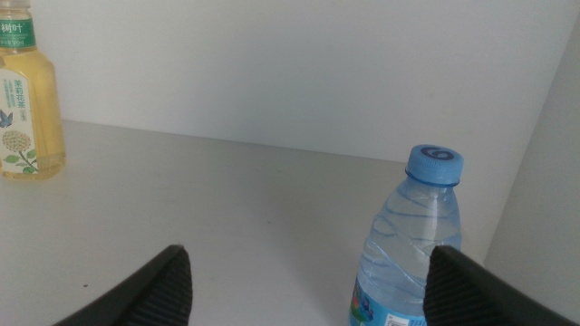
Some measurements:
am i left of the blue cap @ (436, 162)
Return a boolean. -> true
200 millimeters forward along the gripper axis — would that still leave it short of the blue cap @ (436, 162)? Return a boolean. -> false
